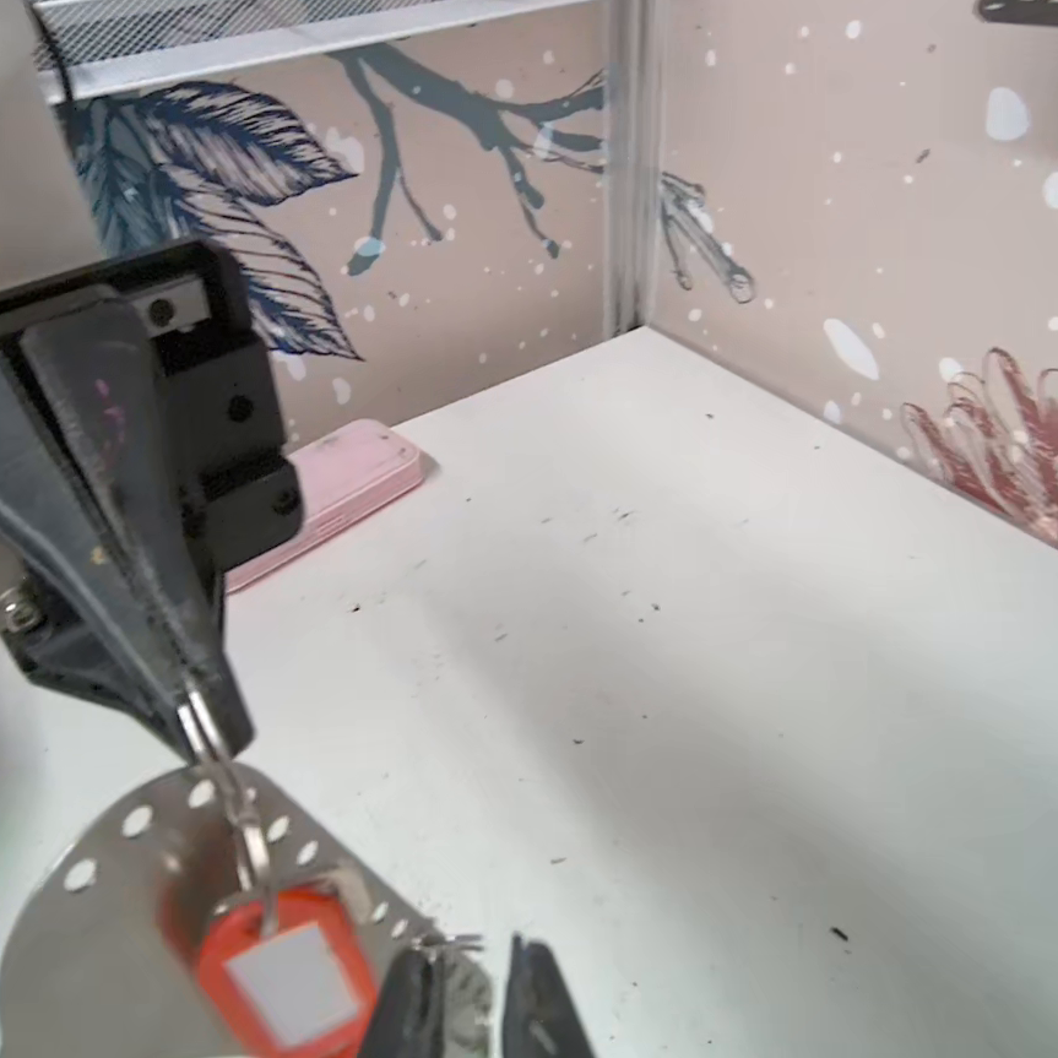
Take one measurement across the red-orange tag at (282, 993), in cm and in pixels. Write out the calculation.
Real size ≈ 2.4 cm
Edge pixels: (223, 1019), (366, 957)
Apparent size = √((366 - 223)² + (1019 - 957)²) = 156 px
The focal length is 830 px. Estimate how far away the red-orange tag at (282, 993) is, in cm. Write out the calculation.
Depth = focal length · real size / apparent size = 830 · 2.4 / 156 = 12.8 cm
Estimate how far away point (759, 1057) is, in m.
0.360
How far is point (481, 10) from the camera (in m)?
0.651
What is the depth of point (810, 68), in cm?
67.1
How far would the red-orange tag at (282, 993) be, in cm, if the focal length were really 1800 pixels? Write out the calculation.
Depth = focal length · real size / apparent size = 1800 · 2.4 / 156 = 27.7 cm
